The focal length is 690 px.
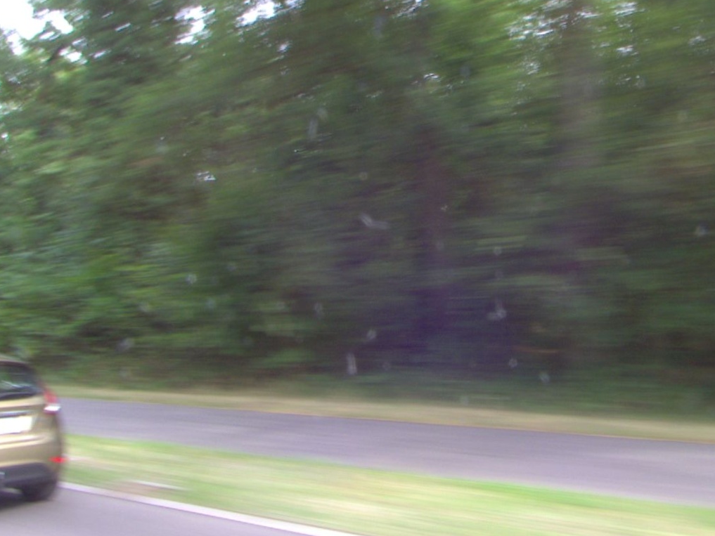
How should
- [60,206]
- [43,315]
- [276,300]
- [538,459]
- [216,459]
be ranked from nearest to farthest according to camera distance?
[538,459] < [216,459] < [276,300] < [43,315] < [60,206]

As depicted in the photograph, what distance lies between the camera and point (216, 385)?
16849 millimetres

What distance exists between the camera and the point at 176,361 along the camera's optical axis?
18.1 meters

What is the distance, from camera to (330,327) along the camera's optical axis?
16597mm

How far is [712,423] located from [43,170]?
20395 millimetres

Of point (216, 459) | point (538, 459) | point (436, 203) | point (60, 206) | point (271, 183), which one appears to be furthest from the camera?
point (60, 206)

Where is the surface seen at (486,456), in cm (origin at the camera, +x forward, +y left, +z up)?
(803, -155, -218)

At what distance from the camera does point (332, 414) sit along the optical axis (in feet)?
40.1

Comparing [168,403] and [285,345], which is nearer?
[168,403]

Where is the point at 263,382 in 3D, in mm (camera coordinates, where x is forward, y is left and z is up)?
(16128, 2128, -2544)

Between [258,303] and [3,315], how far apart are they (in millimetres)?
13058

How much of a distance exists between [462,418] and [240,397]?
19.4 ft

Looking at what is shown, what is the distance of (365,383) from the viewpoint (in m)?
14.7

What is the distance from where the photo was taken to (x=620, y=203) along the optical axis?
13460 mm

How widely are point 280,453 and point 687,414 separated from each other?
6481mm

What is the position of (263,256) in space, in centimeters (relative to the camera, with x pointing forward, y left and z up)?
(1575, 204, 21)

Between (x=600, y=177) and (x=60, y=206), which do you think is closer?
(x=600, y=177)

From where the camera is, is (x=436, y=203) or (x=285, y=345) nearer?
(x=285, y=345)

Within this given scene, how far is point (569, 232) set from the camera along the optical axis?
11607 mm

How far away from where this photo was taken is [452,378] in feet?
43.5

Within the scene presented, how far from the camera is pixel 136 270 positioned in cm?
1960

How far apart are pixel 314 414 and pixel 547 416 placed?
4.13 m

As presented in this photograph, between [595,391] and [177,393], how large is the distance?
31.3ft
